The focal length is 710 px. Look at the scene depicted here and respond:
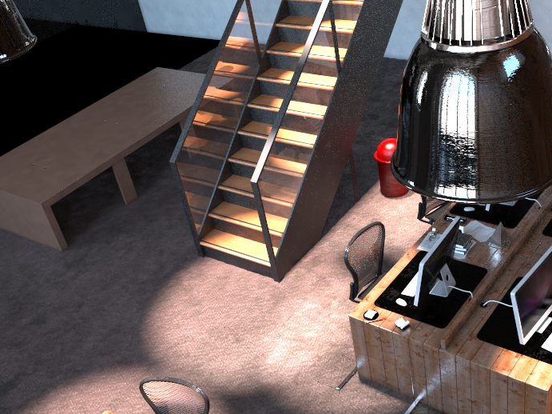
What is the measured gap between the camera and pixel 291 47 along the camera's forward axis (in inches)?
333

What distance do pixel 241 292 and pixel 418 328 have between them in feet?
8.21

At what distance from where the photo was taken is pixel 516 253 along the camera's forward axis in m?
6.21

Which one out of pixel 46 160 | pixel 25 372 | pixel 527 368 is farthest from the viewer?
pixel 46 160

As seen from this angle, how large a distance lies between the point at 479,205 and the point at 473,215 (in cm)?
17

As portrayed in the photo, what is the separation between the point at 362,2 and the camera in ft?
25.9

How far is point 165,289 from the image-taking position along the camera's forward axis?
26.1ft

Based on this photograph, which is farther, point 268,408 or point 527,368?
point 268,408

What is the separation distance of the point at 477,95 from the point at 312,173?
6.27 m

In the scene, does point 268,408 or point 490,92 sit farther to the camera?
point 268,408

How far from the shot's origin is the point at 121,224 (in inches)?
365

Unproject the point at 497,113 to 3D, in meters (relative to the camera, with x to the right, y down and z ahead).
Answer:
(0.48, -0.20, 1.53)

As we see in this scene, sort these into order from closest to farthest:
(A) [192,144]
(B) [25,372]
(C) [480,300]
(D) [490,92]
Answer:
(D) [490,92] → (C) [480,300] → (B) [25,372] → (A) [192,144]

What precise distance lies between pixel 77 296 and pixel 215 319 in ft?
5.89

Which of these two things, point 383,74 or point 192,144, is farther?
point 383,74

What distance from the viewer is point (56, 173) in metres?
9.18

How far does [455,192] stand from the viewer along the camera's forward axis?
1636mm

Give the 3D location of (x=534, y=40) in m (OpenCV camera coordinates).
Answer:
(0.57, -0.37, 1.56)

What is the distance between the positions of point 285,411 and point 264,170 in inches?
93.3

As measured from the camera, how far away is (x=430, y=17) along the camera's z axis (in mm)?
1574

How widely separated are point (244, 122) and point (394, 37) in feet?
15.5

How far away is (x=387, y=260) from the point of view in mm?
7653

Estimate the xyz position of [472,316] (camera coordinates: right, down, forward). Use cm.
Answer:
(160, 89, 566)
